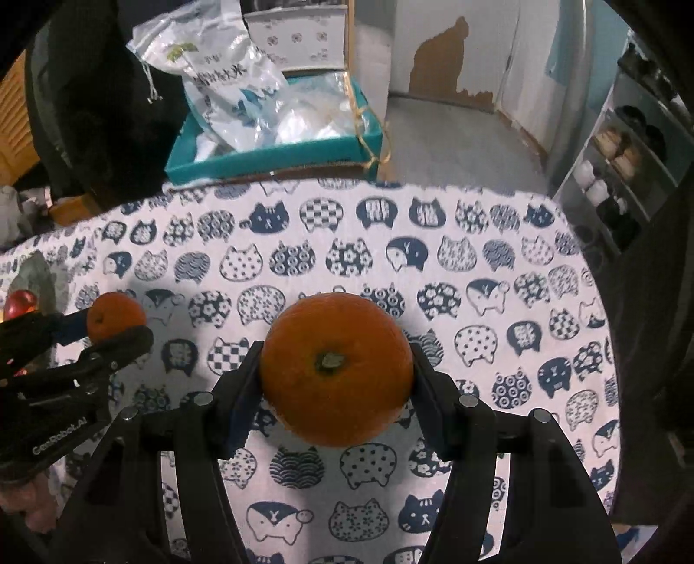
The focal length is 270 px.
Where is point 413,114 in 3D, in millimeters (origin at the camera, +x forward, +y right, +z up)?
(1117, 392, 832)

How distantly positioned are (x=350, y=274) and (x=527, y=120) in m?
1.616

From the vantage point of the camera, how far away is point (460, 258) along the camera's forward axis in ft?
0.775

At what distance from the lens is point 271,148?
0.343m

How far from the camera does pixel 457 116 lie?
114.5 centimetres

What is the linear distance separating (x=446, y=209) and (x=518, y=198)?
110 mm

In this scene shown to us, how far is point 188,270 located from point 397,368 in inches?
8.79

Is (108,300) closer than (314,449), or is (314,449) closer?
(108,300)

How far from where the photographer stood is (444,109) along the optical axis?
46.24 inches

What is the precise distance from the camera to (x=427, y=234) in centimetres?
24.3

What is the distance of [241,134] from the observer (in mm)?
384

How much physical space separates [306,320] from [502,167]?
4.024ft

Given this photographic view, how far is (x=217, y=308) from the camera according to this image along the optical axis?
219 millimetres

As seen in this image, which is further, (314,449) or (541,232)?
(541,232)

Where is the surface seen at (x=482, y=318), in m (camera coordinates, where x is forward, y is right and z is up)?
(0.211, 0.131, -0.033)

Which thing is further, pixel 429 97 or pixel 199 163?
pixel 429 97

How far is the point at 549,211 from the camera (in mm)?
241
